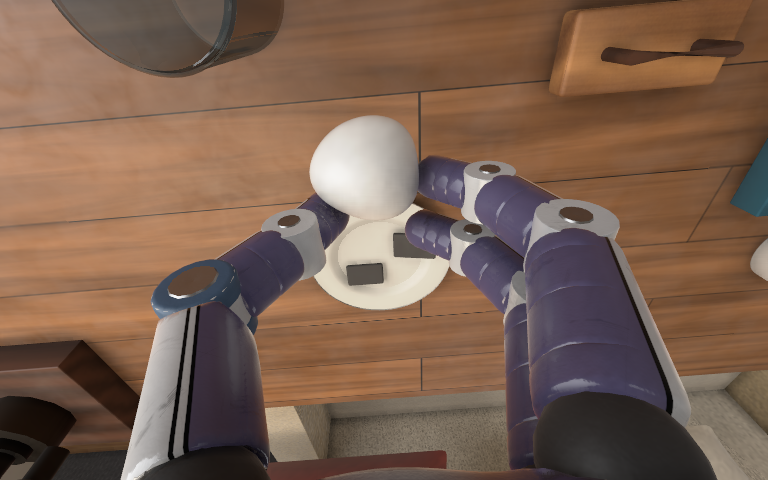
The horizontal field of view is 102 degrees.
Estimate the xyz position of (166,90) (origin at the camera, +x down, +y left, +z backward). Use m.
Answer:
(-0.130, 0.188, -0.272)

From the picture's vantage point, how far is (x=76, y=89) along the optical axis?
269 millimetres

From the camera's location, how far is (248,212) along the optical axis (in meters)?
0.344

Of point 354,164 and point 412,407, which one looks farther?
point 412,407

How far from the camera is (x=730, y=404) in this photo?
4.249ft

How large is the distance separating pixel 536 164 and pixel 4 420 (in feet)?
2.477

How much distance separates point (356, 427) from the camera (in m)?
1.330

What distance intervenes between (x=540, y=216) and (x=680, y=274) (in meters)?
0.506

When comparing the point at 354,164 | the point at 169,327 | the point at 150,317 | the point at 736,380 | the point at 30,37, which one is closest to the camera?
the point at 169,327

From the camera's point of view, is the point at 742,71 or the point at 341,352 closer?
the point at 742,71

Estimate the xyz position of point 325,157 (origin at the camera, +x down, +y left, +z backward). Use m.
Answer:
(-0.026, 0.019, -0.099)

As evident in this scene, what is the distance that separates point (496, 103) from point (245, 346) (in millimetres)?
297

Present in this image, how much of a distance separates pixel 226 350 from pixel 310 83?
264 mm

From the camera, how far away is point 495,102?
0.287 metres

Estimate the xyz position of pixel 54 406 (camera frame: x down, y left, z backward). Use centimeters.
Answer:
(24.7, 48.9, -46.5)

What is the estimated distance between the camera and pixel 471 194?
10.1 cm

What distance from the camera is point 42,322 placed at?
431 millimetres

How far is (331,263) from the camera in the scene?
0.377 m

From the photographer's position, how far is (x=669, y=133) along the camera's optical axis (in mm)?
310

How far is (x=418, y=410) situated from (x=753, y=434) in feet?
4.194

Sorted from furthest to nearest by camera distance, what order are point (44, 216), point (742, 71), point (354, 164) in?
point (44, 216)
point (742, 71)
point (354, 164)

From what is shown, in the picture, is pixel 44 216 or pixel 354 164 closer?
pixel 354 164

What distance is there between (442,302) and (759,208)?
35.3 centimetres
